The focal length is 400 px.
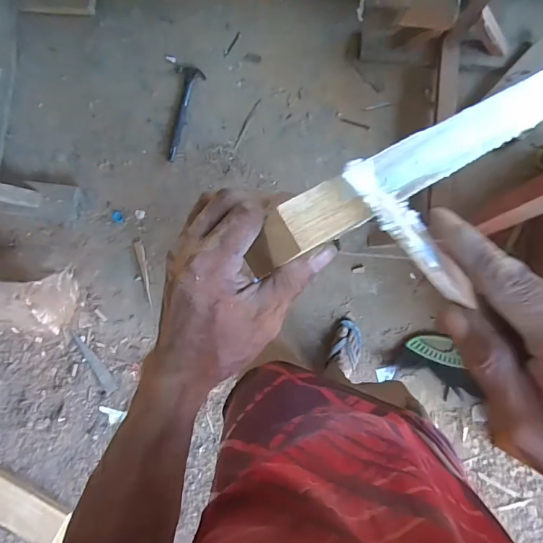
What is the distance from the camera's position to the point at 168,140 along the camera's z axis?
137.2 centimetres

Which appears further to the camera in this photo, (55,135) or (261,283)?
(55,135)

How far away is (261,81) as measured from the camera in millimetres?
1400

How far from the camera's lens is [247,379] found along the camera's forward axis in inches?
24.86

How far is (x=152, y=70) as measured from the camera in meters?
1.45

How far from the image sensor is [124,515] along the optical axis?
279mm

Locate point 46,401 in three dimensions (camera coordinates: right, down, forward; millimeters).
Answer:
(-694, 401, 1247)

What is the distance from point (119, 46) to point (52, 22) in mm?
225

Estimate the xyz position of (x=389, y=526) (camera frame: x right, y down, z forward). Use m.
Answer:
(0.083, 0.179, 0.284)

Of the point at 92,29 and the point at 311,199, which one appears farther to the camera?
the point at 92,29

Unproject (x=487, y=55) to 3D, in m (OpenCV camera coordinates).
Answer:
(0.715, -0.715, 1.336)

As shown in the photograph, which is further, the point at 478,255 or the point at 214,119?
the point at 214,119

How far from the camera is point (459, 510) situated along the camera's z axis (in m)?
0.35

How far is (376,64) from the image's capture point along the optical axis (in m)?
1.38

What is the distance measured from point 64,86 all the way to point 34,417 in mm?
1100

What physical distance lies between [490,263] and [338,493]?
24.0 centimetres

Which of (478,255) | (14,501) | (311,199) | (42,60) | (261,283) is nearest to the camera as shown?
(478,255)

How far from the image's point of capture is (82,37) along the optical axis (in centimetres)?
140.4

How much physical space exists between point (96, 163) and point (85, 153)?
61 mm

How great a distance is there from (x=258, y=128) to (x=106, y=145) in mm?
527

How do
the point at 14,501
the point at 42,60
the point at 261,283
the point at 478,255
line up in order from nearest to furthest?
the point at 478,255 → the point at 261,283 → the point at 14,501 → the point at 42,60

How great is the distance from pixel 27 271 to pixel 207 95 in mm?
827

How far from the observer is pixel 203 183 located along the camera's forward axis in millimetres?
1347
